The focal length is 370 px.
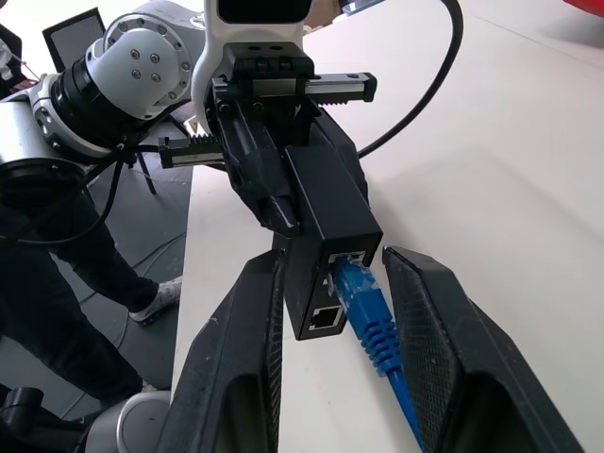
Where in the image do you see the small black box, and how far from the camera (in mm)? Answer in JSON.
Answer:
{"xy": [326, 211], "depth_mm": 102}

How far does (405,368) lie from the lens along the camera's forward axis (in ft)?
0.291

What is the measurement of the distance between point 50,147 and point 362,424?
24.8cm

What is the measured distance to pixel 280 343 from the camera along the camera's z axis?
0.239 feet

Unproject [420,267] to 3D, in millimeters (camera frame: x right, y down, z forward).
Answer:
(26, 9, 80)

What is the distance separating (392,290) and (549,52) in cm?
39.1

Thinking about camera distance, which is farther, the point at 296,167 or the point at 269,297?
the point at 296,167

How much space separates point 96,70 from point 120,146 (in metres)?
0.054

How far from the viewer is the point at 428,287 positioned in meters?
0.073

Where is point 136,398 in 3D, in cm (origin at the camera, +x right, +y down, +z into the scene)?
(-15.6, 16.8, 35.7)

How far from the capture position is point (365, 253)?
102mm

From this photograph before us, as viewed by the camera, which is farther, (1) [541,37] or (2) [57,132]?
(1) [541,37]

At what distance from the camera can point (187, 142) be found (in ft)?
0.523

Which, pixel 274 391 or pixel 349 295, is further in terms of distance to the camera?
pixel 349 295

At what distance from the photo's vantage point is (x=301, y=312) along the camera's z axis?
0.375 feet

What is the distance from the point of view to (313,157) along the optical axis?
122mm

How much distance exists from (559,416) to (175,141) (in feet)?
0.503

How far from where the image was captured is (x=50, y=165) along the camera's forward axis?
0.237m

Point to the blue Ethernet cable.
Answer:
(370, 316)
